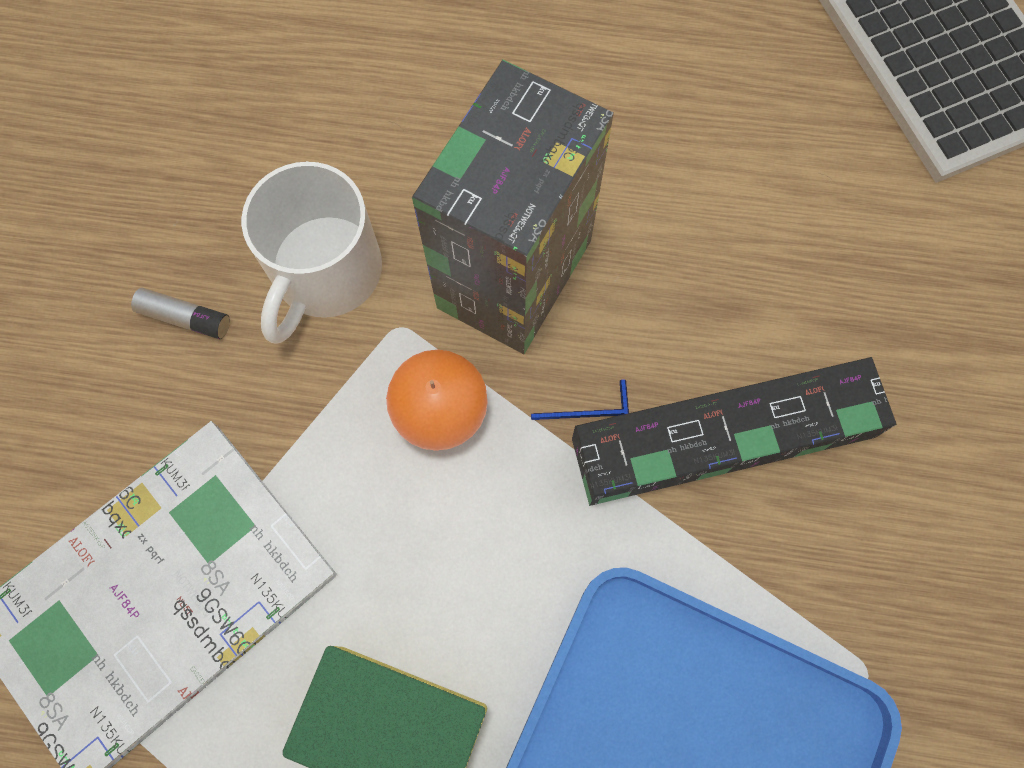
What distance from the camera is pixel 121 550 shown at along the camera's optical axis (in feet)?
1.935

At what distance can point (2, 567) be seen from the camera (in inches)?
23.71

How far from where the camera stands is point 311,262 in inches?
25.95

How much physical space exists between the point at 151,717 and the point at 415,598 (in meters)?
0.173

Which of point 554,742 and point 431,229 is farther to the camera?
point 554,742

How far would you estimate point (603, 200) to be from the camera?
2.220 ft

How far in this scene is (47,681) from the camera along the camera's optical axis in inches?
22.33

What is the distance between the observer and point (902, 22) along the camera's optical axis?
70.0 cm

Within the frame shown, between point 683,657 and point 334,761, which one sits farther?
point 683,657

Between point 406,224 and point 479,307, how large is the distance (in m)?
0.112

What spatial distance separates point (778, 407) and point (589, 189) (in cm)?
18.4

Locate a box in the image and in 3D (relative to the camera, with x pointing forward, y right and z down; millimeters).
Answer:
(731, 430), at (586, 140, 30)

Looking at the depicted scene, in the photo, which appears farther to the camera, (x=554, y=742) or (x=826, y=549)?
(x=826, y=549)

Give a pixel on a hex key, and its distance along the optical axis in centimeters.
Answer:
(589, 412), 62.6 centimeters

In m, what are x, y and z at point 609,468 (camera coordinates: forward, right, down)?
(0.580, 0.061, 0.053)

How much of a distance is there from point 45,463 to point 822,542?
0.521m

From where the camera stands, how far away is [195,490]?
1.971 ft

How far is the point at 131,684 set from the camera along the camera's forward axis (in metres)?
0.566

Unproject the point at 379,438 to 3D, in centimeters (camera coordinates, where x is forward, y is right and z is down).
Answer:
(62.6, -9.0, 3.7)
